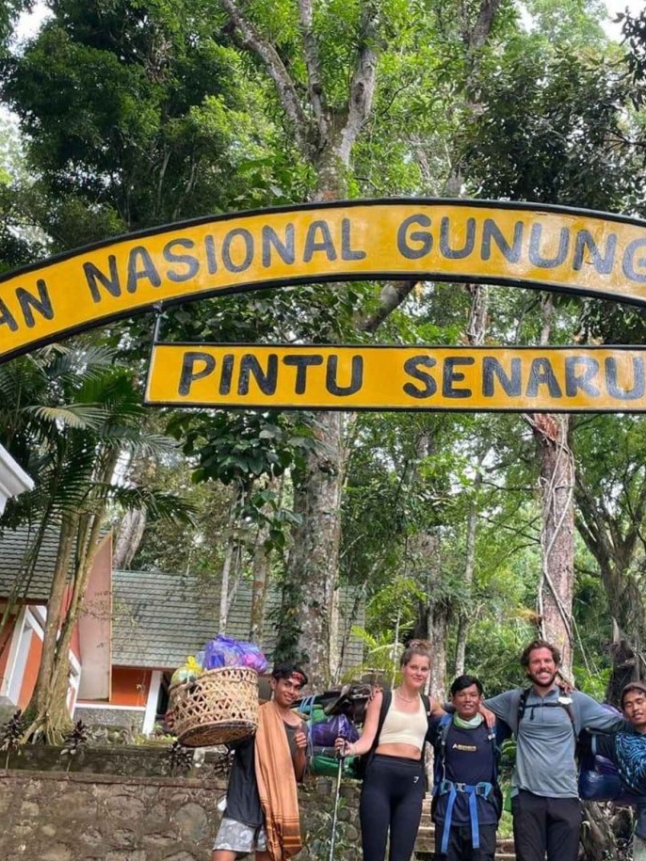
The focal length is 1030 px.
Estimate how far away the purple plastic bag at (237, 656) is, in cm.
492.2
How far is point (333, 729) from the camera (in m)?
5.39
